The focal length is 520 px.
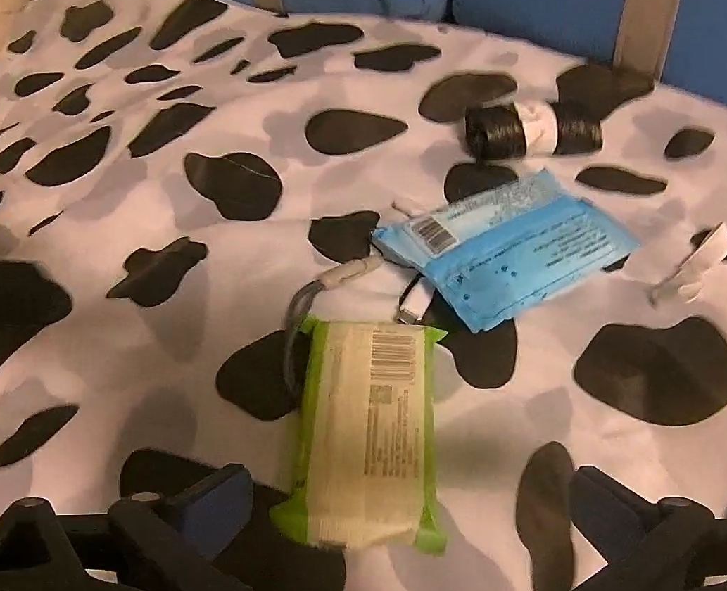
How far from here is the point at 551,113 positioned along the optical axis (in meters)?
0.324

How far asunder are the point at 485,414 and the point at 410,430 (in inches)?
1.52

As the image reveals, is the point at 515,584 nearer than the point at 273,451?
Yes

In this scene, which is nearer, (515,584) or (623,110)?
(515,584)

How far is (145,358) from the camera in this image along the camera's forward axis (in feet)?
0.808

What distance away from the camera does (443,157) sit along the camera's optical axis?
1.135ft

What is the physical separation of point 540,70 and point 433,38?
106mm

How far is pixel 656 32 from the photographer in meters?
0.348

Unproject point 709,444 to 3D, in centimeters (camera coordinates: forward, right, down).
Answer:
(18.1, 14.4, 6.0)

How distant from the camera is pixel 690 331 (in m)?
0.222

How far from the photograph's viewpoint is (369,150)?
1.160 feet

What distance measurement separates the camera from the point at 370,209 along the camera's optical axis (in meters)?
0.313

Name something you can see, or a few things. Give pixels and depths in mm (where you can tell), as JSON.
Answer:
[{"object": "white cable", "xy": [343, 276]}, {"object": "blue wipes pack", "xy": [505, 252], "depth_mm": 259}, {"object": "cow-print bedspread", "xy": [666, 488]}, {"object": "green-edged wipes pack", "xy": [367, 431], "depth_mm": 192}]

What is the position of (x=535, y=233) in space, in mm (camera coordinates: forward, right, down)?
(267, 90, -34)

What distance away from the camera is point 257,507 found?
0.197 metres

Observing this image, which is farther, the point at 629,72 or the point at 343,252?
the point at 629,72

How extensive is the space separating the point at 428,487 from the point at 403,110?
0.281m

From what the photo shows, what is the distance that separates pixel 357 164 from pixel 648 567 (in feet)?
1.028
